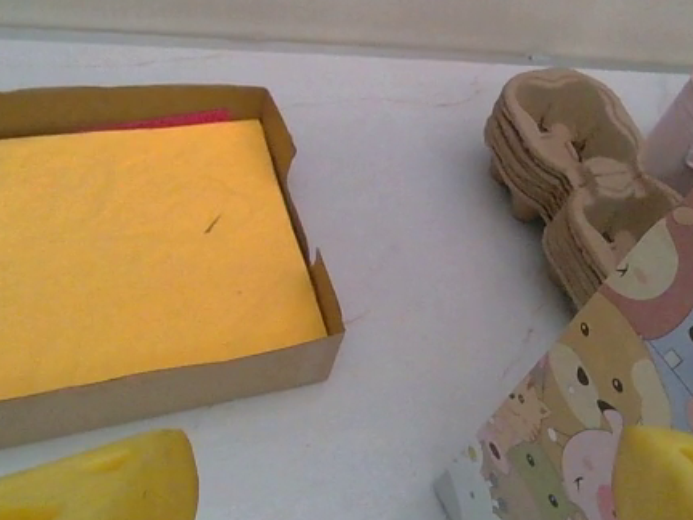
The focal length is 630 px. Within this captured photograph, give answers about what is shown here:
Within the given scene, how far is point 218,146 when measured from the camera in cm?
45.4

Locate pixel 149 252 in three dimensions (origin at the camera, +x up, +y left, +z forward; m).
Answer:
(0.005, 0.120, 0.398)

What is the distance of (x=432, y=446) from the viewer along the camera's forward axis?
0.38m

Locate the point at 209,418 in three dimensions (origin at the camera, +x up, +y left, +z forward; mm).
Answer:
(-89, 77, 367)

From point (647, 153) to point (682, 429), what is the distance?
40.6 cm

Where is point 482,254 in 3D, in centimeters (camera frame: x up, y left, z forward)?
(0.4, -10.4, 47.9)

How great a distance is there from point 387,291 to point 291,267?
0.07m

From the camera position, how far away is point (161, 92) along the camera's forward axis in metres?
0.43

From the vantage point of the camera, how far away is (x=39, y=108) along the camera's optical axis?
0.41 meters

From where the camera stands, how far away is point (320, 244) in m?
0.45

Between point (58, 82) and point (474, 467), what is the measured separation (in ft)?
1.36

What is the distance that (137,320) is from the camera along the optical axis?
37.2 centimetres

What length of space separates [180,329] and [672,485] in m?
0.33

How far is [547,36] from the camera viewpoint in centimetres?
67.3

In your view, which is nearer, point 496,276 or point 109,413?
point 109,413

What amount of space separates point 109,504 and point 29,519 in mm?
11

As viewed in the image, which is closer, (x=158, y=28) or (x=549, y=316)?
(x=549, y=316)

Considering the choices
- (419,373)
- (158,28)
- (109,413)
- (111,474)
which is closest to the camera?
(111,474)

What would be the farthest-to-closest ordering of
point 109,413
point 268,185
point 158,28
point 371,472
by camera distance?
1. point 158,28
2. point 268,185
3. point 371,472
4. point 109,413

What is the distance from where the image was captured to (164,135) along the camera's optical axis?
0.45 meters

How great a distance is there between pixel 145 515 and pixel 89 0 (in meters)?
0.56

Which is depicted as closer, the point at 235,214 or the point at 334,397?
the point at 334,397

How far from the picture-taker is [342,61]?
1.913 ft
